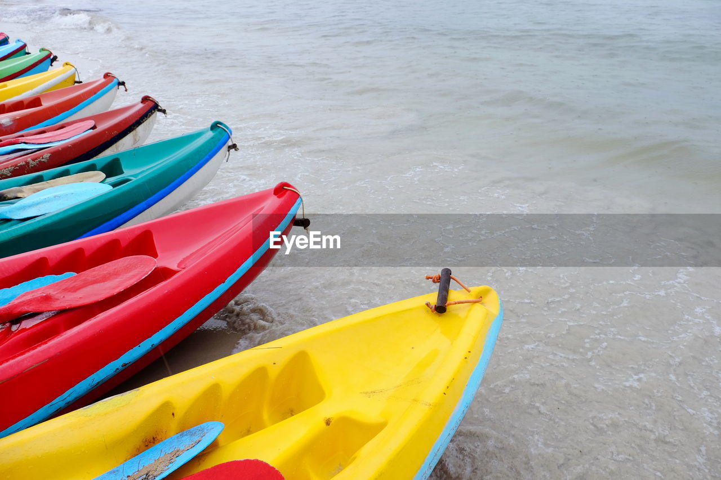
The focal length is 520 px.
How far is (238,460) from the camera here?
180 centimetres

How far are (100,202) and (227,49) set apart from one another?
33.8ft

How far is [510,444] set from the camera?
8.24 ft

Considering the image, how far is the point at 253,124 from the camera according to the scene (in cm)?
734

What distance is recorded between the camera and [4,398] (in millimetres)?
2021

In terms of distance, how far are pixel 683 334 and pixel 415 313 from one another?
2041 millimetres

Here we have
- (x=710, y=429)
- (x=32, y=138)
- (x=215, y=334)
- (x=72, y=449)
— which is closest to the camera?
(x=72, y=449)

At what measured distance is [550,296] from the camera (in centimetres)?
369

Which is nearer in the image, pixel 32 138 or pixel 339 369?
pixel 339 369

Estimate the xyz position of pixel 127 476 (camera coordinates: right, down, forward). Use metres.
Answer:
(-0.79, 0.80, 1.74)

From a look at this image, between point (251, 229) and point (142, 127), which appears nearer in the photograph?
point (251, 229)

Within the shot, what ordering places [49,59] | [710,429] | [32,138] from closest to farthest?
[710,429] < [32,138] < [49,59]

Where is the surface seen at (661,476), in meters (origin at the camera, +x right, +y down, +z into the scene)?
(1.40, 1.10, 2.39)

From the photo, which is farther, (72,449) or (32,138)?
(32,138)

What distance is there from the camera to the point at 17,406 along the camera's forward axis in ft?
6.77

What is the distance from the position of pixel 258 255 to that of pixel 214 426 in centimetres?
119

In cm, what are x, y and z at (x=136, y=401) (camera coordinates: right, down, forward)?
(-83, 59, 190)

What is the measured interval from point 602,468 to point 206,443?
1814 mm

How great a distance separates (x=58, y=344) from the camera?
2.17 metres

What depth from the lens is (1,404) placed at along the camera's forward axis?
2016mm

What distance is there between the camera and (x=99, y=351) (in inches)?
89.4

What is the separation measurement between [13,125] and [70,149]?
155 cm

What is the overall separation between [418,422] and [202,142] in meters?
3.37
